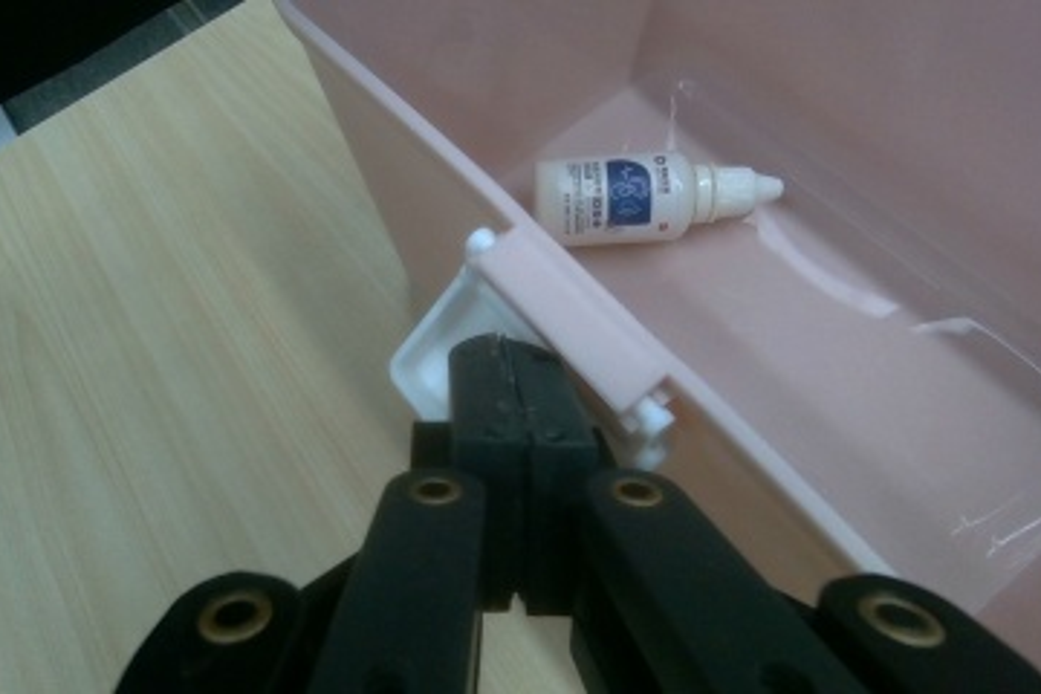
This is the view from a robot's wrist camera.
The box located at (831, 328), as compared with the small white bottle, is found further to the right in the image.
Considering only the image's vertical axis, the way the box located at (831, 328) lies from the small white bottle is down.
